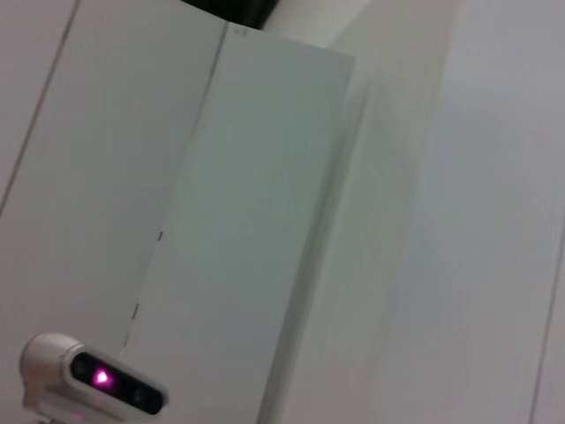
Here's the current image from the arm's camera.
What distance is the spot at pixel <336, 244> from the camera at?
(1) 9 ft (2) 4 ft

(2) 4 ft

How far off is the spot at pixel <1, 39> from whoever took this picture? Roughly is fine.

4 ft.

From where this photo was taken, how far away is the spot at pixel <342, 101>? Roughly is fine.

5 ft.

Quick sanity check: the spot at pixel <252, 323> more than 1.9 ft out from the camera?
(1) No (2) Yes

(2) Yes

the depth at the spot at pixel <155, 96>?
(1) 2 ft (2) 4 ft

(2) 4 ft

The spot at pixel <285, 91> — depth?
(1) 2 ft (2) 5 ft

(2) 5 ft

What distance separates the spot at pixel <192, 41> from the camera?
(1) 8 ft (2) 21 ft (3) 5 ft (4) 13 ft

(3) 5 ft

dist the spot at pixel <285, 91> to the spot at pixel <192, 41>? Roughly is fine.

1 ft.

